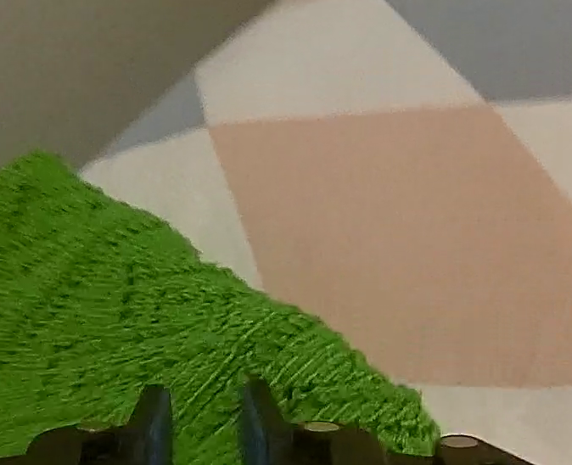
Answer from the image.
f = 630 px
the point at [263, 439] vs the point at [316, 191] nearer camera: point at [263, 439]
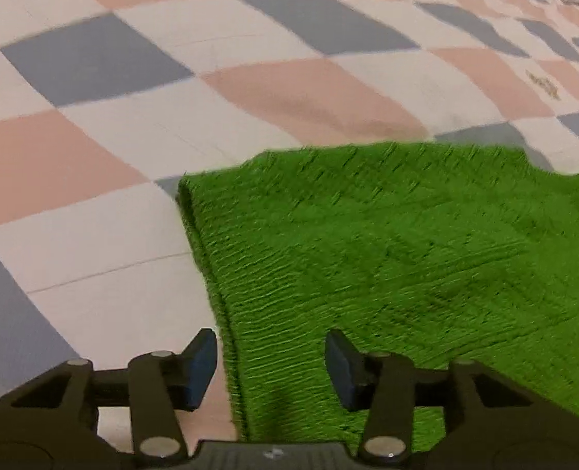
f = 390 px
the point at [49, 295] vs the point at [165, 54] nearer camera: point at [49, 295]
